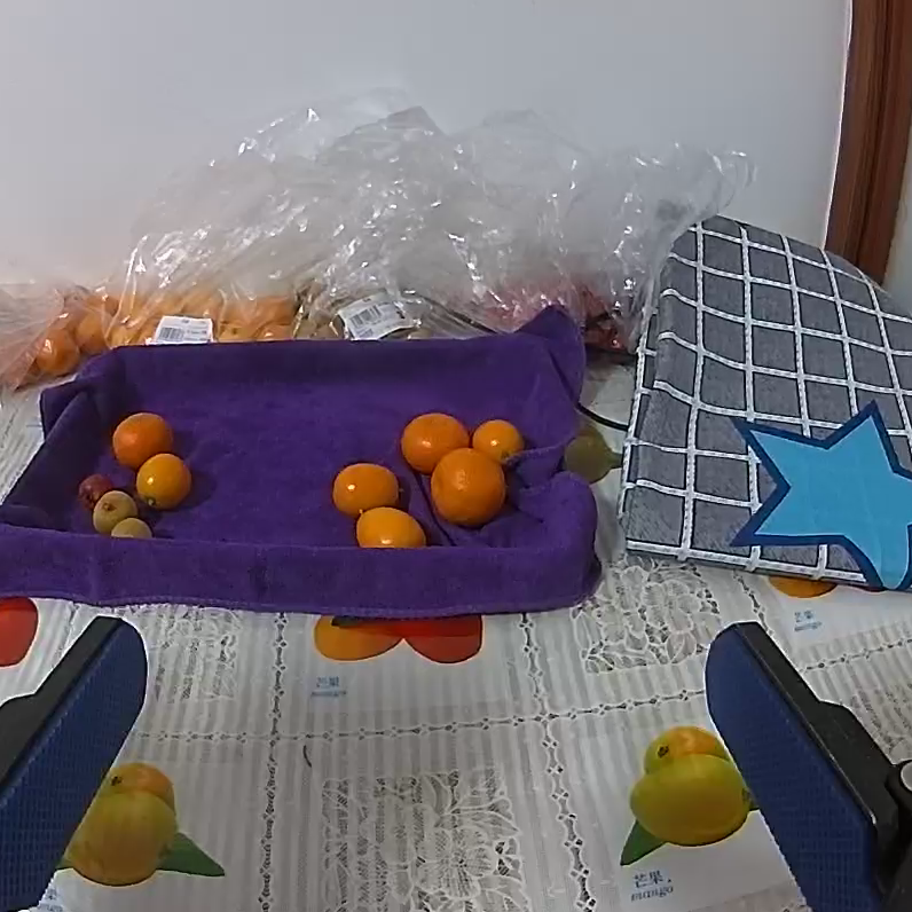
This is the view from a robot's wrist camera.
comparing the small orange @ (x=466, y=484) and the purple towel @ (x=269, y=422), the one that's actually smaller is the small orange.
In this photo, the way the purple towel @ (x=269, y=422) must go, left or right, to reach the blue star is right.
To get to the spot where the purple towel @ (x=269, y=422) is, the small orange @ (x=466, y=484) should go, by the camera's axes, 130 millimetres left, 34 millimetres up and 104 millimetres forward.
